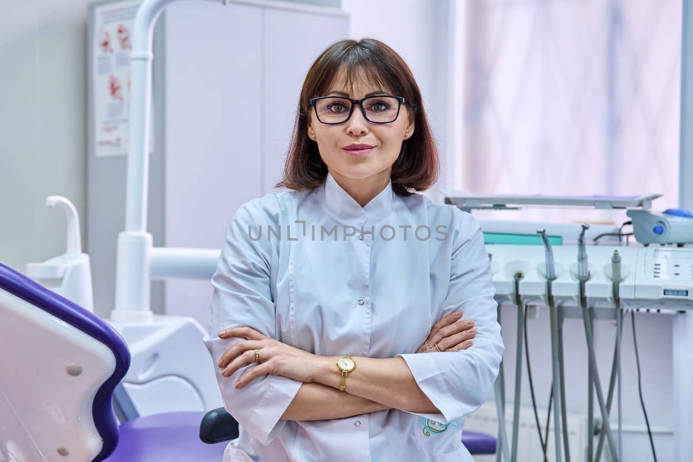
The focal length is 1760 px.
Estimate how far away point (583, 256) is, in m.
2.914
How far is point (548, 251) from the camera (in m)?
2.933
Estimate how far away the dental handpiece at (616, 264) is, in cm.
289.7
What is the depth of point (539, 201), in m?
3.079
